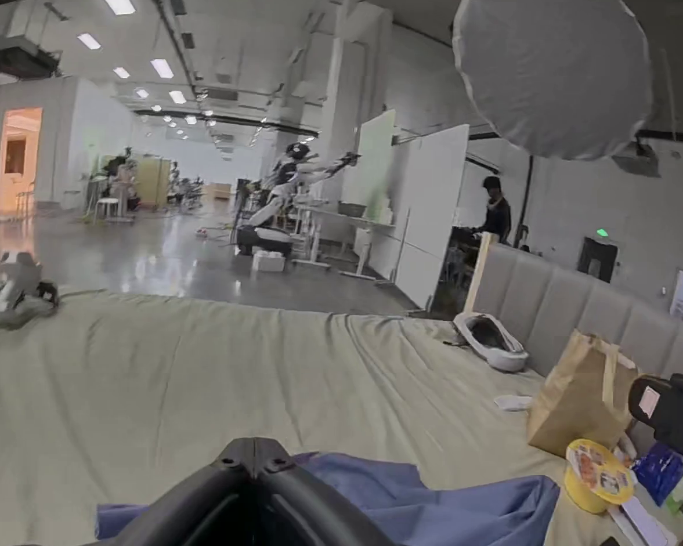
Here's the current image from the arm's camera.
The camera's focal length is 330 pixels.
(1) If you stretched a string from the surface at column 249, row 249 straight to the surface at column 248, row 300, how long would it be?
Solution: About 1.495m
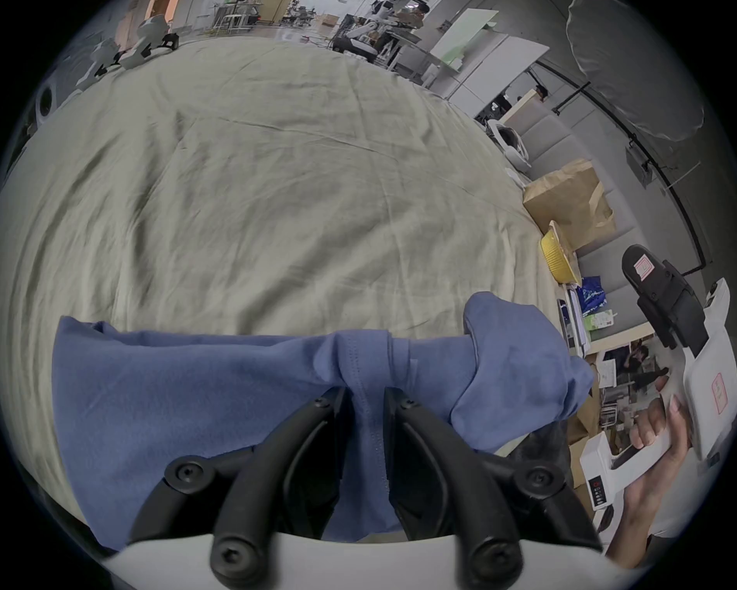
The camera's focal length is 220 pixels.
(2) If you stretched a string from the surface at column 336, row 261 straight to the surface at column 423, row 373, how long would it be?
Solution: About 0.095m
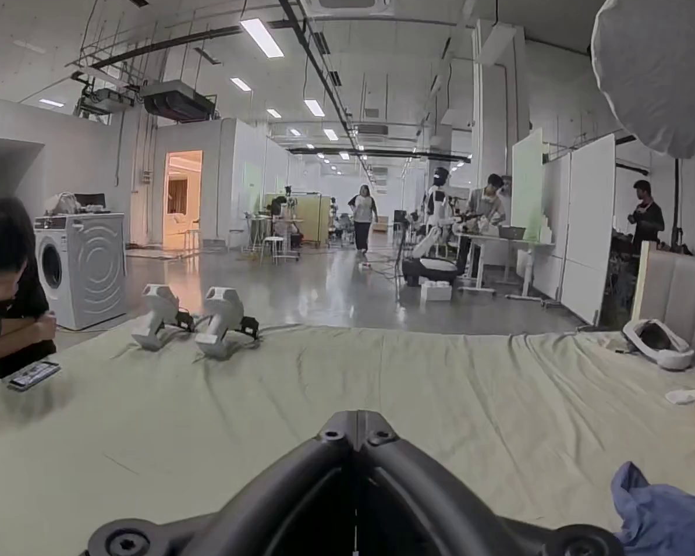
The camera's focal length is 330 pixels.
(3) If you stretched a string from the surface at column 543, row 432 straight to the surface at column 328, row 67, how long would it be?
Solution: About 7.762m
